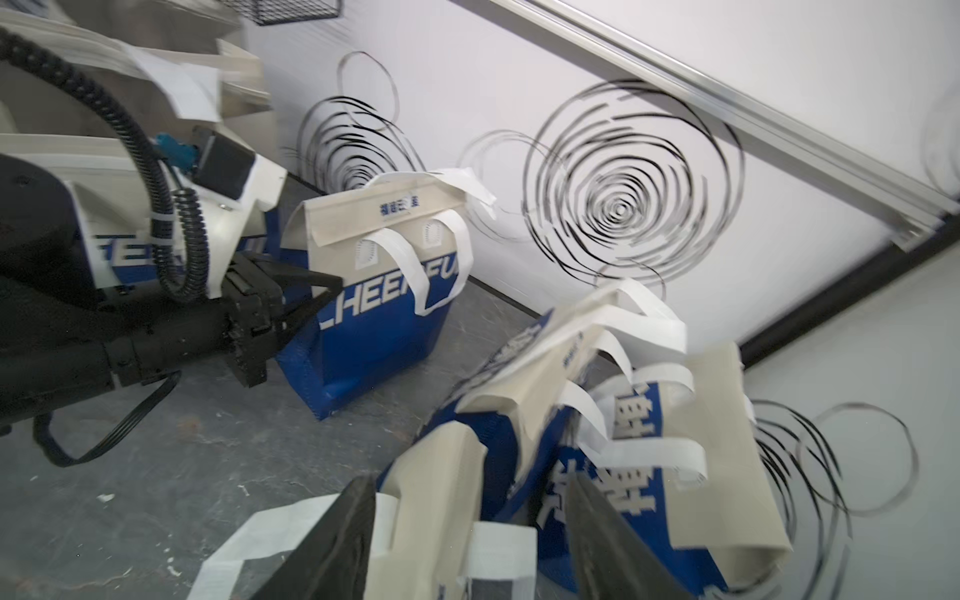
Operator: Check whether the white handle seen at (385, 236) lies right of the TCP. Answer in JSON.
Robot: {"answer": false}
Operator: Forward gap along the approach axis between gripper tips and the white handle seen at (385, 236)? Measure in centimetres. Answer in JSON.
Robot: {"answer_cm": 23.2}
